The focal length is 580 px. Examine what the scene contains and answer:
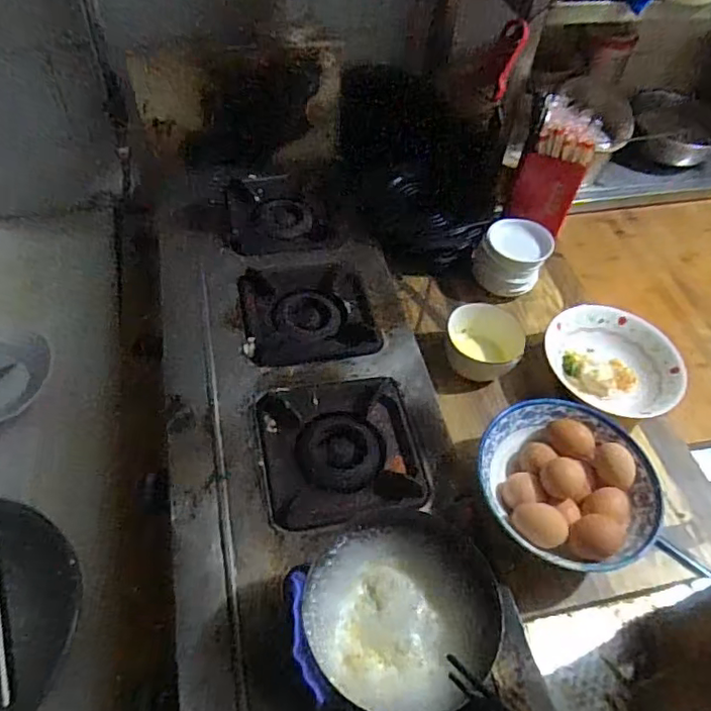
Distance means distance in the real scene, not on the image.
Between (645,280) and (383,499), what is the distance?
2.089 ft

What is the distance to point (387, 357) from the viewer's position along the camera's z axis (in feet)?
2.465

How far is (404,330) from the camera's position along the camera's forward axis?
0.779 metres

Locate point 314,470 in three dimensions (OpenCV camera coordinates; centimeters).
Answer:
(-4.6, 12.8, 65.1)

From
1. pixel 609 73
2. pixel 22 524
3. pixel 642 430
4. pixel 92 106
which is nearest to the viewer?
pixel 22 524

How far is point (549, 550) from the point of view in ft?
1.887

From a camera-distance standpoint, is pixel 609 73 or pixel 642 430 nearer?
pixel 642 430

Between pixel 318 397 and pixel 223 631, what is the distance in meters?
0.277

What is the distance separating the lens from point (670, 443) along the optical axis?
0.743 m

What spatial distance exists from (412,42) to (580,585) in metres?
0.807

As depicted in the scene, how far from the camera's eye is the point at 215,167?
94.8 cm

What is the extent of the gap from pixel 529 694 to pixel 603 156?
3.025 feet

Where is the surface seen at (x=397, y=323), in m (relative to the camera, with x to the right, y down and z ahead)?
(0.056, -0.043, 0.784)

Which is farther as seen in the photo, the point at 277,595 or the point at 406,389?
the point at 406,389

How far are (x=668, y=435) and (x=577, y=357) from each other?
14.9 centimetres

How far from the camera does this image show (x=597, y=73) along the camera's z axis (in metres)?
1.100

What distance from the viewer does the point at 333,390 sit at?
0.713 metres

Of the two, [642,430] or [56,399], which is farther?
[56,399]

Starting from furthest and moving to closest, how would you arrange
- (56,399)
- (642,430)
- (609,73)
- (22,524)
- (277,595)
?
(609,73), (56,399), (642,430), (22,524), (277,595)

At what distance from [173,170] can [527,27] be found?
0.567 m

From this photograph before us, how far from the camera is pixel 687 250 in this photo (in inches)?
41.00

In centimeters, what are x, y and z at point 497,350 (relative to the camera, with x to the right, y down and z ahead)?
(19.8, -0.6, 81.4)

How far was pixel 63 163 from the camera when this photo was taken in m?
1.017
